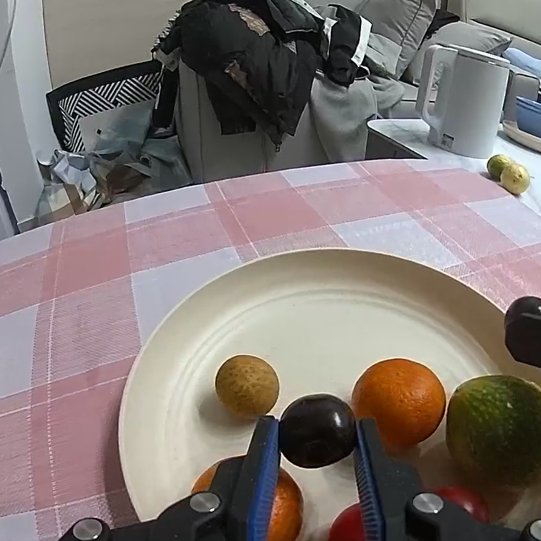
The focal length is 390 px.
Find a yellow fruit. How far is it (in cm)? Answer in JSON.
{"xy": [244, 380], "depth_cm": 17.9}
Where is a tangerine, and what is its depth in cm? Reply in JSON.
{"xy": [402, 394], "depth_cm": 16.9}
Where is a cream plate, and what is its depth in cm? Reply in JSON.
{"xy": [325, 312], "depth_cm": 24.7}
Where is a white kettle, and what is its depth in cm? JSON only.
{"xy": [465, 115], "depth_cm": 76.2}
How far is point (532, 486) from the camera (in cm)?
15.6
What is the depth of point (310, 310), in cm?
24.7
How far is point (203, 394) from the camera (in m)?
0.200
